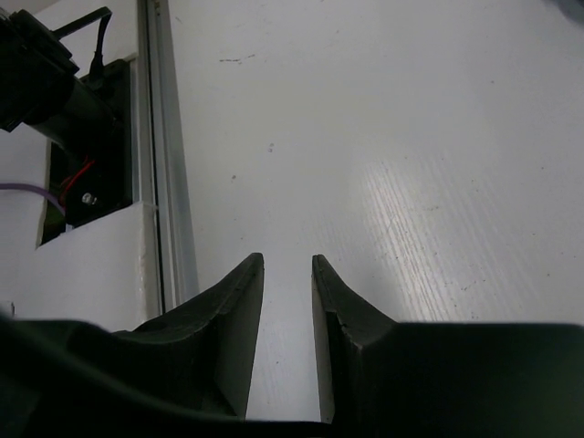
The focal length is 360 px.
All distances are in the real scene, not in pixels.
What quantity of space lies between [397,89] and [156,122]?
24.3 centimetres

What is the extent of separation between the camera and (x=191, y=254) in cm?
29.2

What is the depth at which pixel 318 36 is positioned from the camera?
0.341 meters

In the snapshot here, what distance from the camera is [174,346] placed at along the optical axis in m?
0.051

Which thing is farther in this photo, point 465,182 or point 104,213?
point 104,213

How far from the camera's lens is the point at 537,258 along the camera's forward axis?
0.213 meters

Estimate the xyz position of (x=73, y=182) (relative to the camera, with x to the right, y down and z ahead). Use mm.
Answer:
(-226, -34, 354)

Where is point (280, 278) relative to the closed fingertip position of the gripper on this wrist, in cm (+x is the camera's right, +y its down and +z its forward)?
(-0.8, 2.6, 11.0)

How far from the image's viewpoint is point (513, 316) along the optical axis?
206 millimetres

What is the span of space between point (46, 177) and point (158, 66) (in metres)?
0.175

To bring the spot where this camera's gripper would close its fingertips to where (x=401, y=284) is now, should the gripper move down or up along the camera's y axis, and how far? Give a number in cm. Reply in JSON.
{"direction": "down", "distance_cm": 2.5}

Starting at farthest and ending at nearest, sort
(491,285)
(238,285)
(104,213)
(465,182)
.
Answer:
(104,213) > (465,182) > (491,285) > (238,285)

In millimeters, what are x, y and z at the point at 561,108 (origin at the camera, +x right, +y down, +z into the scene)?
(180, -75, 244)

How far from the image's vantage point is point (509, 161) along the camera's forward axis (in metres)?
0.241

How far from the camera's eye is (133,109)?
14.77 inches

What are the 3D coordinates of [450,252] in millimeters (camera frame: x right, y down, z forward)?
(97, 23, 230)

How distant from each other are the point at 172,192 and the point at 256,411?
196 millimetres

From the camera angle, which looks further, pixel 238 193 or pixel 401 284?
pixel 238 193

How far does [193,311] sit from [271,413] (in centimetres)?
17.4

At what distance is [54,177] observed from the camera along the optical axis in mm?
383

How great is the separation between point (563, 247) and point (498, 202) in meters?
0.045

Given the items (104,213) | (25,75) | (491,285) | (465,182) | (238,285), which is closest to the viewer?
(238,285)

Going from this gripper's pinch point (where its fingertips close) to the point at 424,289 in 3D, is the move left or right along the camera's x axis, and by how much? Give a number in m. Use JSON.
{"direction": "right", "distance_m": 0.085}

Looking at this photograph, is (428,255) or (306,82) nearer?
(428,255)

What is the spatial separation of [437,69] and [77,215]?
1.146ft

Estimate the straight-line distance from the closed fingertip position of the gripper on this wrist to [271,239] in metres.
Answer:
0.126

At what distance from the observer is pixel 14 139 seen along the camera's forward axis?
433 mm
